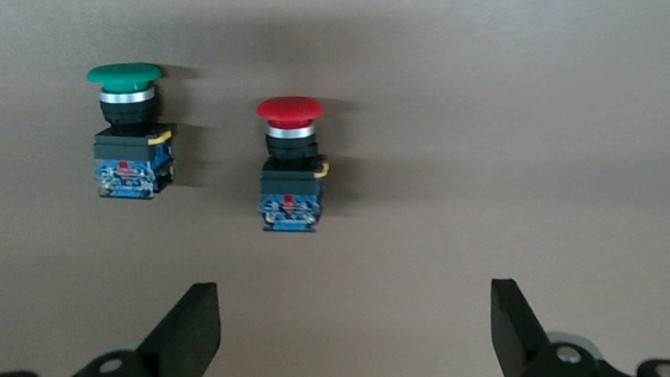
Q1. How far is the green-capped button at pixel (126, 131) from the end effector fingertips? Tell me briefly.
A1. roughly 7.5 inches

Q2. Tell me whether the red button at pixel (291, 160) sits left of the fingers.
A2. yes

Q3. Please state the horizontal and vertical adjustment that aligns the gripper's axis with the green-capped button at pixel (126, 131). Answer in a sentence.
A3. Shift 5.6 inches left and 1.6 inches up.

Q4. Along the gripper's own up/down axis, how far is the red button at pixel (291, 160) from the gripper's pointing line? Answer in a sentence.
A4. Shift 0.9 inches up to line up.

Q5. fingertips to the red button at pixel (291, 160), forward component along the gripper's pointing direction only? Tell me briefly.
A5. Something like 4.6 inches.

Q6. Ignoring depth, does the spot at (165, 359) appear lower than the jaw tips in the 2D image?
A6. Yes.

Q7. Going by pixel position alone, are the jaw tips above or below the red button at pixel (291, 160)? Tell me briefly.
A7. The jaw tips appear below the red button at pixel (291, 160) in the 2D image.

